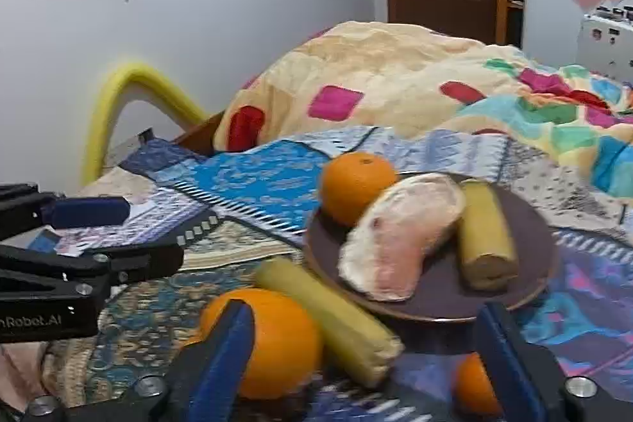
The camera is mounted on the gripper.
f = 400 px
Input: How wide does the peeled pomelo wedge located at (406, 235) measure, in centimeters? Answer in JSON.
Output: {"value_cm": 5.7}
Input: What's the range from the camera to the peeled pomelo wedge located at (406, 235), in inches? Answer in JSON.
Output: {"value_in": 10.5}
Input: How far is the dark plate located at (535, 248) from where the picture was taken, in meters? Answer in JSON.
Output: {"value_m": 0.284}
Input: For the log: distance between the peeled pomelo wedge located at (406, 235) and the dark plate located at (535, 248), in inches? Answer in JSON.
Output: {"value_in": 4.1}
